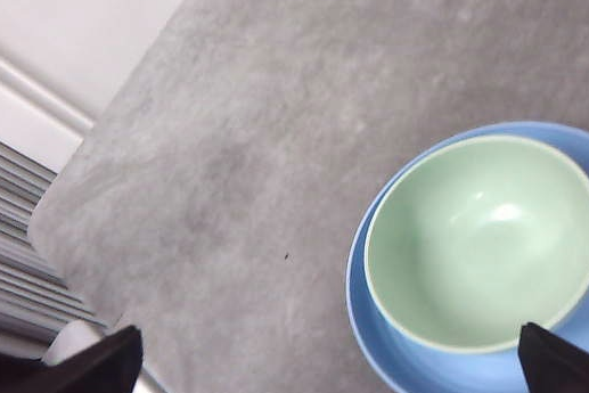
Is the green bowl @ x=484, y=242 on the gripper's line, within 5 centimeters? No
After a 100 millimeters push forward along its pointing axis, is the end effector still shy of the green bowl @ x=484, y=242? Yes
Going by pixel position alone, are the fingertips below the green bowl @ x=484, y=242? Yes
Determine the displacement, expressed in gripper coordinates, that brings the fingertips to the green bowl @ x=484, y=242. 10.4 centimeters to the right, 6.9 centimeters down, 21.3 centimeters forward
